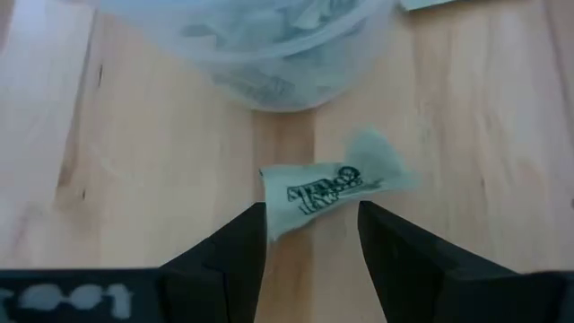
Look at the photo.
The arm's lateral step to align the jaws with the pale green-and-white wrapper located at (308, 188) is 0.3 cm left.
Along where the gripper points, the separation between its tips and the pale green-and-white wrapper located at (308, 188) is 0.8 cm.
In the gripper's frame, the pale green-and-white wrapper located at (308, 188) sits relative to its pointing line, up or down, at 0.7 cm up.
